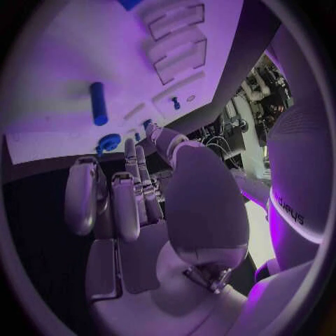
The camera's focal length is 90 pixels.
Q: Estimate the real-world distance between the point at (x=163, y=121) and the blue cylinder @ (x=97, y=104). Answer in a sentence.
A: The distance of the point at (x=163, y=121) from the blue cylinder @ (x=97, y=104) is about 22.3 centimetres.
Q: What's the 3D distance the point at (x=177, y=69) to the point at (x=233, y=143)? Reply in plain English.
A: Straight-line distance, the point at (x=177, y=69) to the point at (x=233, y=143): 157.7 centimetres.
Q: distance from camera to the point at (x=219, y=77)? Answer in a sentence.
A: The camera sees the point at (x=219, y=77) at a depth of 15.8 centimetres.
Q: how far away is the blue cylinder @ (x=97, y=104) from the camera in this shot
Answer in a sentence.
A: The blue cylinder @ (x=97, y=104) appears at a camera distance of 7.2 centimetres.
